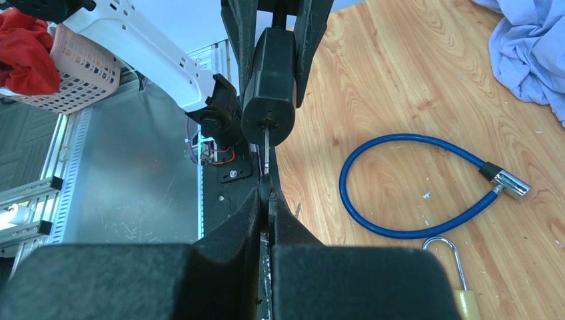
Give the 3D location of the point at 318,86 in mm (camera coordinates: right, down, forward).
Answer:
(81, -149, 594)

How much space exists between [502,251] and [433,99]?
261 mm

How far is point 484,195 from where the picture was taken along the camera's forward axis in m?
0.41

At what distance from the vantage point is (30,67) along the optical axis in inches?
22.87

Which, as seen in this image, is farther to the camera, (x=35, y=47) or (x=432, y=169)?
(x=35, y=47)

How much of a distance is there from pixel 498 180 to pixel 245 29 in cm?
41.8

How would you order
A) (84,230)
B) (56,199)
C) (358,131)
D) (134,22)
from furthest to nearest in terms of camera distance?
(56,199), (84,230), (358,131), (134,22)

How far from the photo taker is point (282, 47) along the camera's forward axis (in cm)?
15.2

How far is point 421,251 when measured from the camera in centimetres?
3.5

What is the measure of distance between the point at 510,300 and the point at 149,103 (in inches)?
31.31

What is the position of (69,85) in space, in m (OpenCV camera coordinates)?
(-0.507, -0.177, 0.685)

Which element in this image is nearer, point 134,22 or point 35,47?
point 134,22

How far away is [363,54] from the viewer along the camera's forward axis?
0.60 meters

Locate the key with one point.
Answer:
(265, 155)

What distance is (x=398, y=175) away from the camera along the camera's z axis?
0.47 metres

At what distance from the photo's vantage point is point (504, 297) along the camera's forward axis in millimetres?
358

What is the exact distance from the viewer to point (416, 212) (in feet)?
1.42

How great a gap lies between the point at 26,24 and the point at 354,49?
69.7 cm
